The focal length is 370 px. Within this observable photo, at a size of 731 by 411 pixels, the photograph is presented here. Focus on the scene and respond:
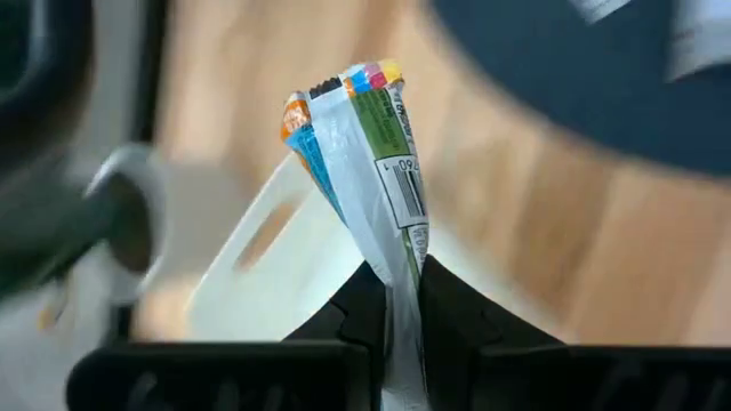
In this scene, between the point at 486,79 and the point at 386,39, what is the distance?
2.68 inches

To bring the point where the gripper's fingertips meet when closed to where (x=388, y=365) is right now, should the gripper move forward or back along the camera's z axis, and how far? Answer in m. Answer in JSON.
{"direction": "back", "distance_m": 0.027}

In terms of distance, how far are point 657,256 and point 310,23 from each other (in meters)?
0.243

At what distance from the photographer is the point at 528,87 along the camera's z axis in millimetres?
187

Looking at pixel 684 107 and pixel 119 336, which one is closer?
pixel 684 107

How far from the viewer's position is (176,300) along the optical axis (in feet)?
1.120

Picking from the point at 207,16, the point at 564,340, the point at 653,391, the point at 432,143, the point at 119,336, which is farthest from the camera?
the point at 119,336

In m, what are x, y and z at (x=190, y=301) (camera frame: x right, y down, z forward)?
(-0.098, 0.051, 0.202)

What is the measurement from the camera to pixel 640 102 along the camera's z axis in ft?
0.540

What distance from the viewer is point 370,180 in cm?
8.4

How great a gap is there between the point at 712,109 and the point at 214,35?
0.323 metres

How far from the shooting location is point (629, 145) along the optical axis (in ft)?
0.549

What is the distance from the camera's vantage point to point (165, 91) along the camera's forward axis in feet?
1.094

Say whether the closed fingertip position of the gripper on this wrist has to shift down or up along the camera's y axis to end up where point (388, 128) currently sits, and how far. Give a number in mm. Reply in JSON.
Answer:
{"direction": "up", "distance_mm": 38}

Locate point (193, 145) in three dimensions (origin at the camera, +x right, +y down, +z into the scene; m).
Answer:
(-0.151, -0.055, 0.318)

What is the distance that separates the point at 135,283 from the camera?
246 millimetres

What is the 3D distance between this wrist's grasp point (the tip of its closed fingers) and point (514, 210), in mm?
109

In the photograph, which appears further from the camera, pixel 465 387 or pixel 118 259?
pixel 118 259

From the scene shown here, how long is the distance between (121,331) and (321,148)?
1.316 feet

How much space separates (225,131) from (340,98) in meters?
0.242

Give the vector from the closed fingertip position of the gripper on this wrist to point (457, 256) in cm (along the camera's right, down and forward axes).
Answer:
(4.0, 0.7, 9.9)

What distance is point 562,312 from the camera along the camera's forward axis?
0.184m

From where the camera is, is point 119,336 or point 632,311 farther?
point 119,336

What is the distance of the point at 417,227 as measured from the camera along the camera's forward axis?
8.5 cm

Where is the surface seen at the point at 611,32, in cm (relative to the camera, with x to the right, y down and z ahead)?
(11.2, -8.2, 16.9)

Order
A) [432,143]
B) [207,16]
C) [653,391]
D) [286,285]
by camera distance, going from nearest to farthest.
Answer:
[653,391], [432,143], [286,285], [207,16]

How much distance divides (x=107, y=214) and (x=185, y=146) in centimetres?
11.6
